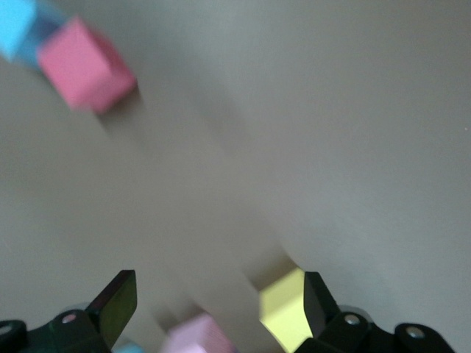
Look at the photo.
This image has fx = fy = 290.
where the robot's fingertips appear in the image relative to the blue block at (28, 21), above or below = below
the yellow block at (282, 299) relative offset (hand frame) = 61 mm right, 90 mm down, 156 mm forward
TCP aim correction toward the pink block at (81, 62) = 148 mm left, 170 mm up
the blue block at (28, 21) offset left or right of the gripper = 201 mm left
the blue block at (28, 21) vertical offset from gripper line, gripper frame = 210 mm up
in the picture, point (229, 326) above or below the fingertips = below
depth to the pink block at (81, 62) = 285 mm
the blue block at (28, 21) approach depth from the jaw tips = 140 mm
